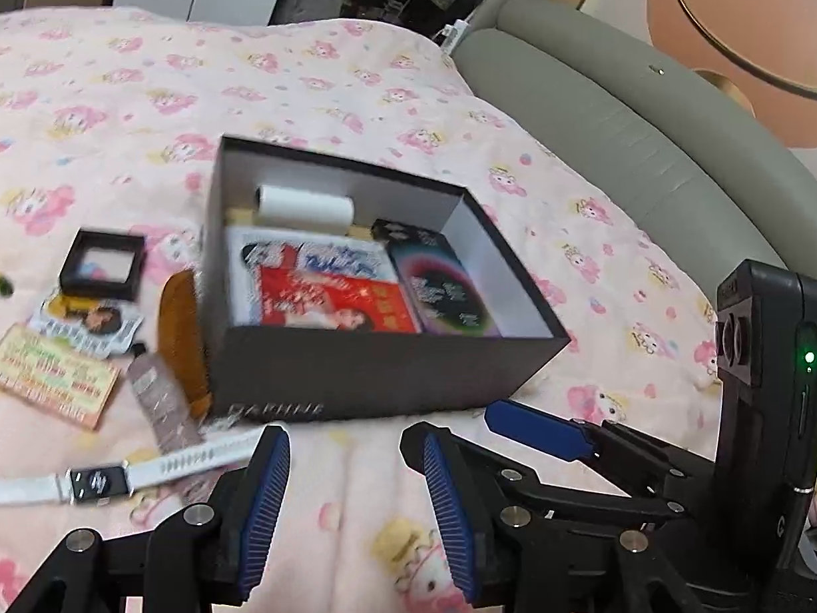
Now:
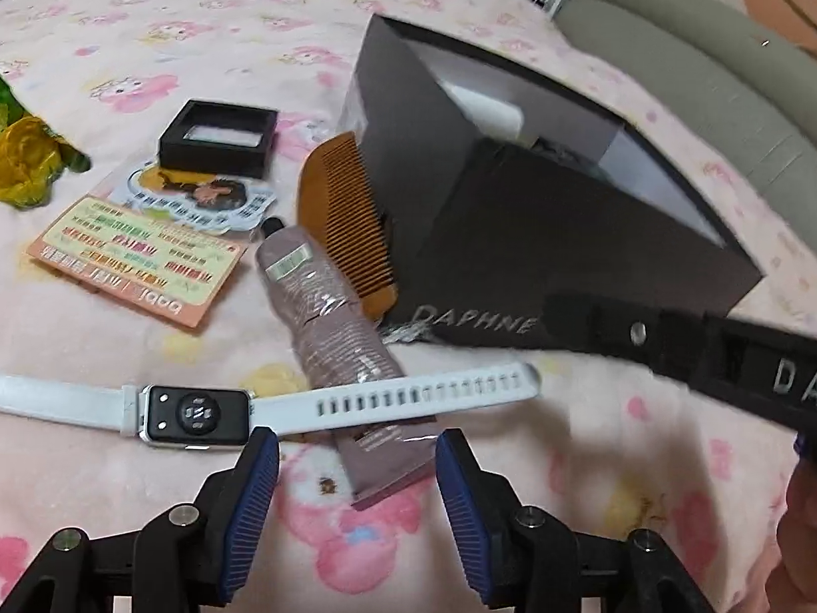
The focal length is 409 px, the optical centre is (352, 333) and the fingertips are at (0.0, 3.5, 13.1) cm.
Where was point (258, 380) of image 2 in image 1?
[133, 458]
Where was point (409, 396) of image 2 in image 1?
[208, 454]
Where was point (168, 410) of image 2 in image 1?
[82, 483]
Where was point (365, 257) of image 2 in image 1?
[193, 375]
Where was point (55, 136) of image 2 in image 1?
out of view
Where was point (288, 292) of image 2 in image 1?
[145, 403]
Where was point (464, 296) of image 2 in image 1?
[262, 395]
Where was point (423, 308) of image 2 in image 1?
[234, 405]
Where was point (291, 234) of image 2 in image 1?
[146, 360]
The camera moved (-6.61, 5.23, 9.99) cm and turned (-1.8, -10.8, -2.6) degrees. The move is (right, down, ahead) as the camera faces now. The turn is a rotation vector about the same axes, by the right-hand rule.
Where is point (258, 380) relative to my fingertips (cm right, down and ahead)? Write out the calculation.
In image 1: (133, 458)
Lens distortion: too large to triangulate
Depth ≈ 16.1 cm
Right of the camera = (x - centre x) · depth / focal length = (258 - 352) · 16.1 / 409 = -3.7 cm
Down from the camera = (y - centre y) · depth / focal length = (380 - 333) · 16.1 / 409 = 1.9 cm
From the fingertips = (right, down, depth) - fingertips = (-3.7, 1.9, 16.1) - (0.0, 3.5, 13.1) = (-3.7, -1.6, 3.0) cm
Is that point where the fingertips would close? no
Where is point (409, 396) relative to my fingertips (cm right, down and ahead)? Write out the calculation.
In image 1: (208, 454)
Lens distortion: too large to triangulate
Depth ≈ 14.8 cm
Right of the camera = (x - centre x) · depth / focal length = (409 - 352) · 14.8 / 409 = 2.1 cm
Down from the camera = (y - centre y) · depth / focal length = (396 - 333) · 14.8 / 409 = 2.3 cm
From the fingertips = (right, down, depth) - fingertips = (2.1, 2.3, 14.8) - (0.0, 3.5, 13.1) = (2.1, -1.2, 1.7) cm
Is that point where the fingertips would close? no
